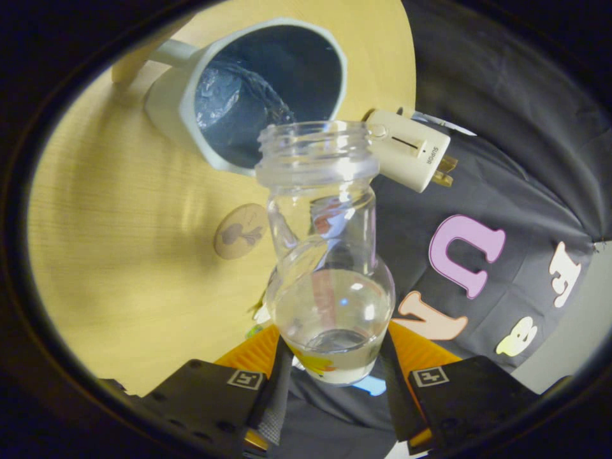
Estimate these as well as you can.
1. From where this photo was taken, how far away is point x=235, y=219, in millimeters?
261
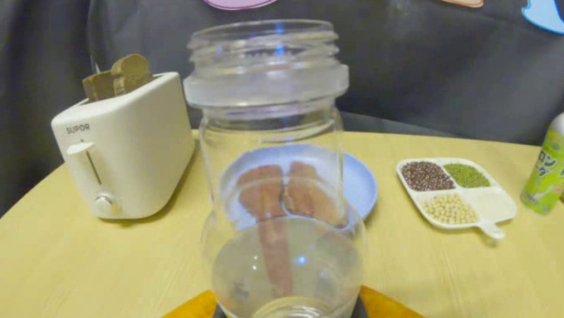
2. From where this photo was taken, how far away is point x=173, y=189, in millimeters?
343
